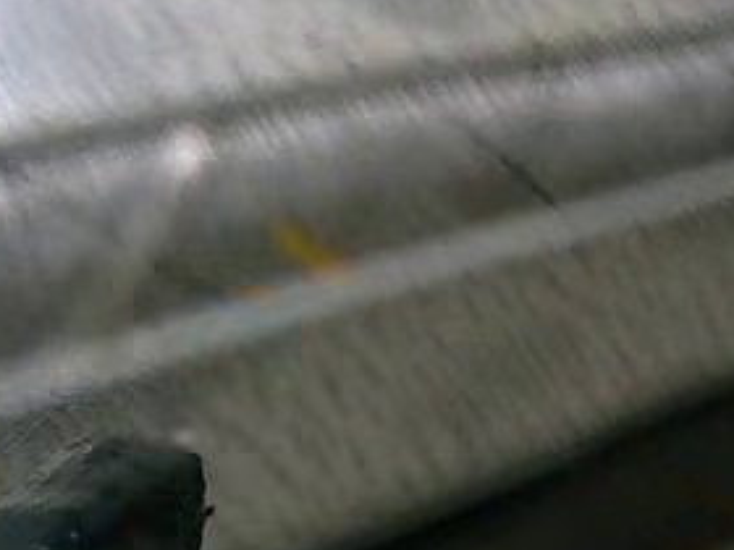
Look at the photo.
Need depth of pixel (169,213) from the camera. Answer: That's 344 millimetres.
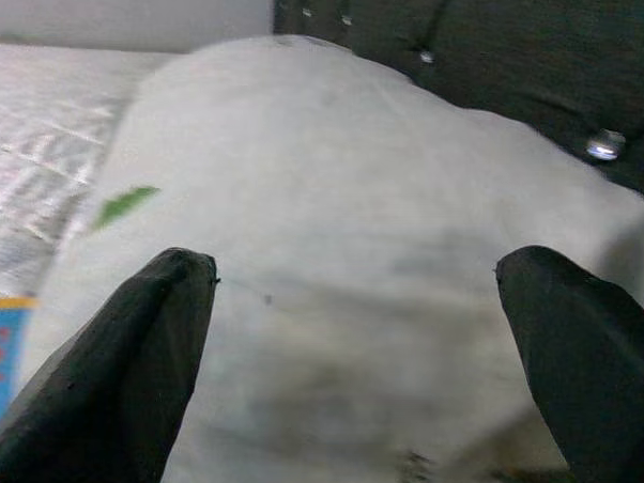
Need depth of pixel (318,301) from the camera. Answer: That's 180 millimetres.
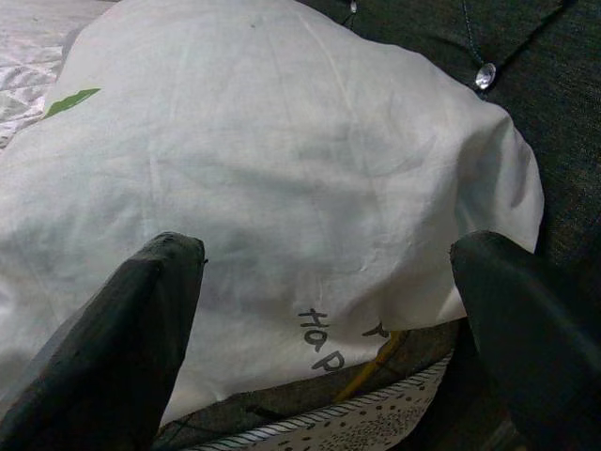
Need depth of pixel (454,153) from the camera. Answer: That's 198 millimetres.
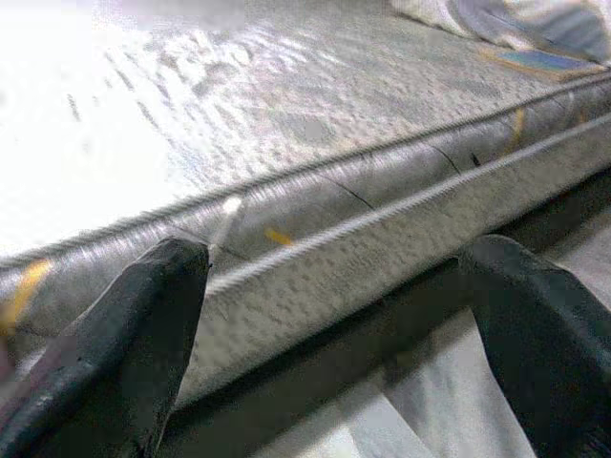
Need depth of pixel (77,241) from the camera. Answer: That's 269 millimetres.
